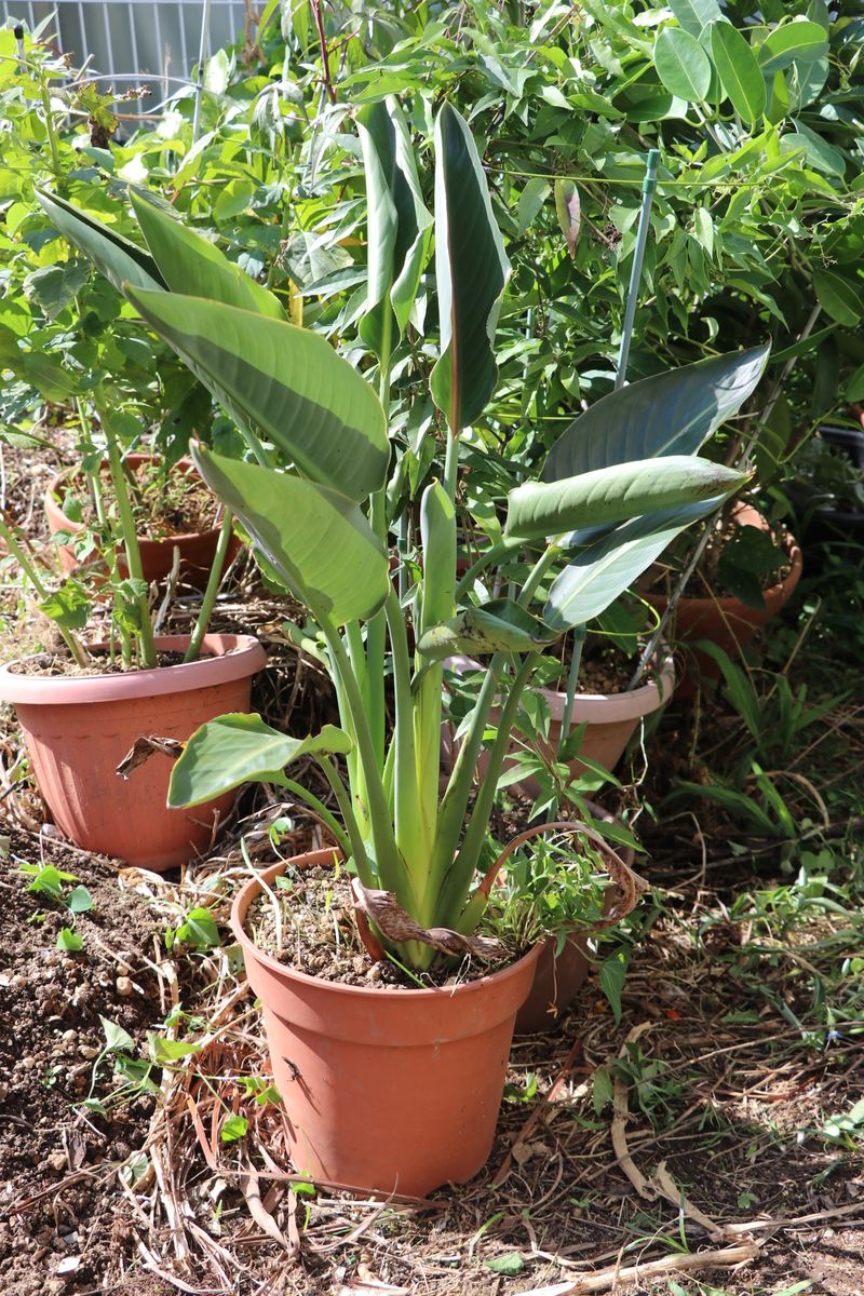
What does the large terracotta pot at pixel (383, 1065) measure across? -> About 0.32 m across.
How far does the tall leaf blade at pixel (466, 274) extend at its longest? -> Somewhere around 0.30 m.
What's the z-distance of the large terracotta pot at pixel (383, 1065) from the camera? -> Its depth is about 1.66 m.
